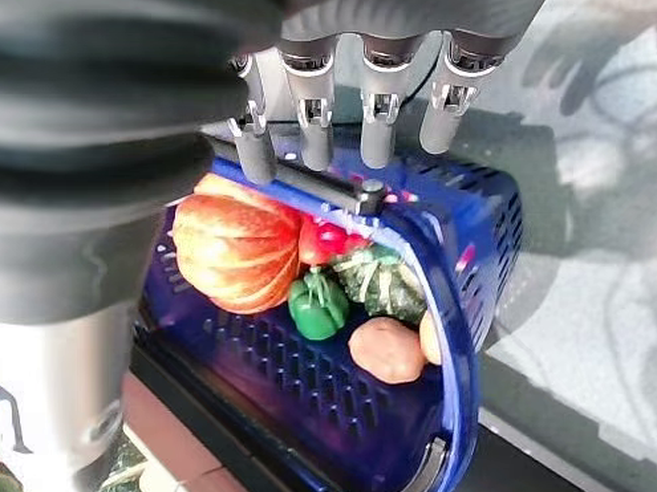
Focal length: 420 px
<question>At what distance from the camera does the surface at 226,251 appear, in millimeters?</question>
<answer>469 millimeters</answer>
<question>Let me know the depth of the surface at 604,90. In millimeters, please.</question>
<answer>475 millimeters</answer>
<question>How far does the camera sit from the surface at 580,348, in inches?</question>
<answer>23.1 inches</answer>
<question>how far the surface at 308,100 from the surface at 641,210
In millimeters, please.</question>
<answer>509 millimeters</answer>
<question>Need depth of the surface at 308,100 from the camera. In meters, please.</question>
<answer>0.148 meters</answer>
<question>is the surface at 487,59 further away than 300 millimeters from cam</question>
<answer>No</answer>
